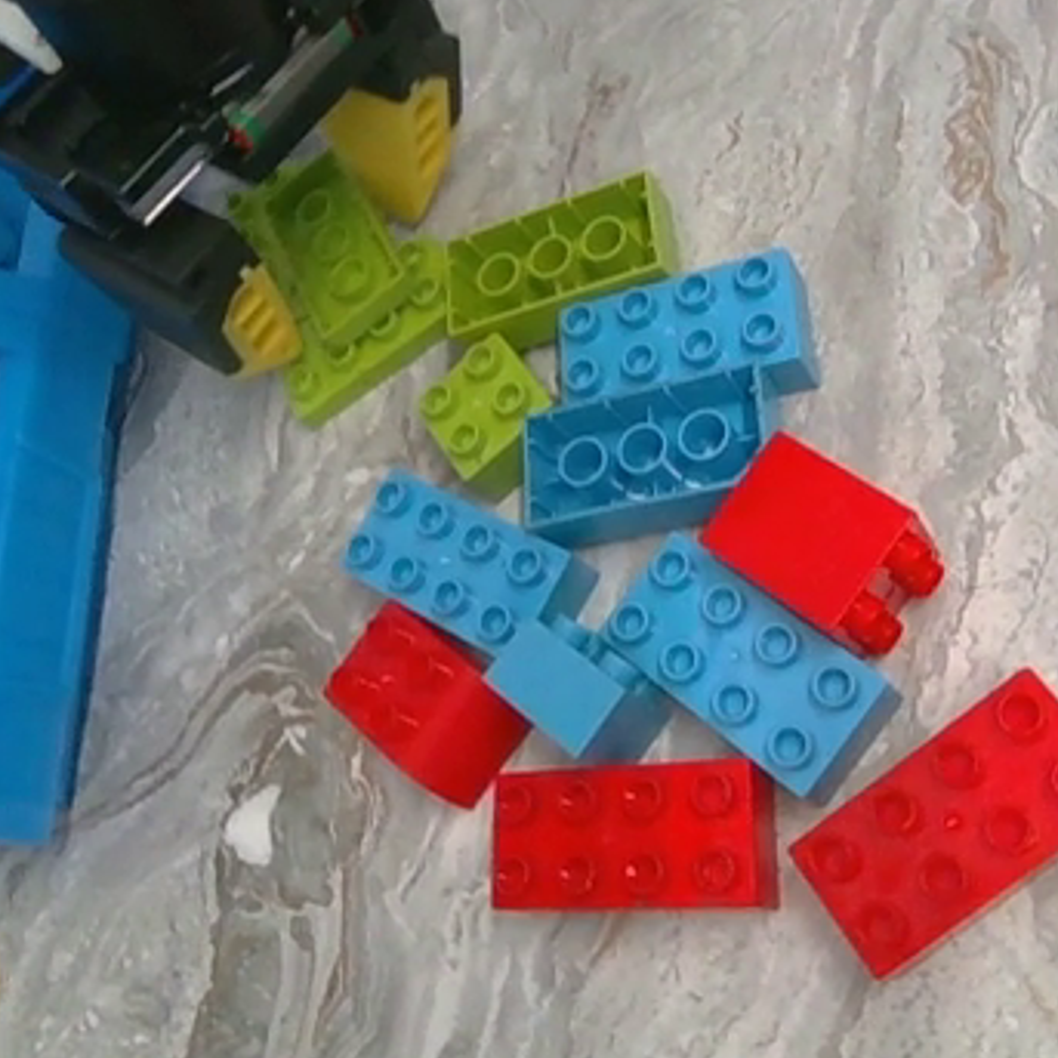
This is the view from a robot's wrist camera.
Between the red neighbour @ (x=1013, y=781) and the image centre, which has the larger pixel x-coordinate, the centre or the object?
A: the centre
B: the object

B: the object

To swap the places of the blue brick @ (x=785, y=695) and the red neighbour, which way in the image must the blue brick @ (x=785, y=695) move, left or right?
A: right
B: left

A: right

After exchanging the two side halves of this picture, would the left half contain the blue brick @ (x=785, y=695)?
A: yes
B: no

A: yes

